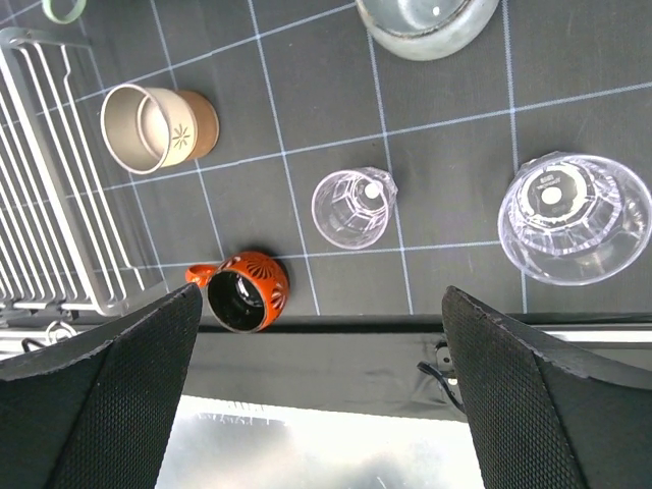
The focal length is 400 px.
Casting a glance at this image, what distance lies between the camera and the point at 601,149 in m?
0.299

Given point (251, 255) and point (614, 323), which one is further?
point (251, 255)

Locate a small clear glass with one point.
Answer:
(354, 209)

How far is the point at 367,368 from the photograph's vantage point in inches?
17.36

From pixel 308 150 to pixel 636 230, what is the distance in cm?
26.7

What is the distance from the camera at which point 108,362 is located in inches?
3.38

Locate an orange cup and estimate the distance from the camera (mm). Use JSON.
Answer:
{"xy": [242, 292], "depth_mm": 452}

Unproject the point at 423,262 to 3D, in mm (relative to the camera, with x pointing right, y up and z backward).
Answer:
(91, -17, -382)

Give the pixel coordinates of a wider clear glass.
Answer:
(574,216)

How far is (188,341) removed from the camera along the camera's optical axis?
0.137m

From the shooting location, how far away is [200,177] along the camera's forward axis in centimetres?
44.5

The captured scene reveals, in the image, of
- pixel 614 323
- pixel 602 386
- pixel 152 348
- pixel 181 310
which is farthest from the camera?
pixel 614 323

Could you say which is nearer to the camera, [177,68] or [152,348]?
[152,348]

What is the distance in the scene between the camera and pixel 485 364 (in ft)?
0.357

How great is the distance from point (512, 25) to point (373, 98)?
11.7 cm

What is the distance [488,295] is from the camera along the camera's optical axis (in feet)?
1.209

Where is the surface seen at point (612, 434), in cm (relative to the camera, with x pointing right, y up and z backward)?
(4.4, -3.0, -6.1)

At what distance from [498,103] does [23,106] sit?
1.412 feet

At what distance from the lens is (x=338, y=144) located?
14.71 inches

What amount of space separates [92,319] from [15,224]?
0.596ft
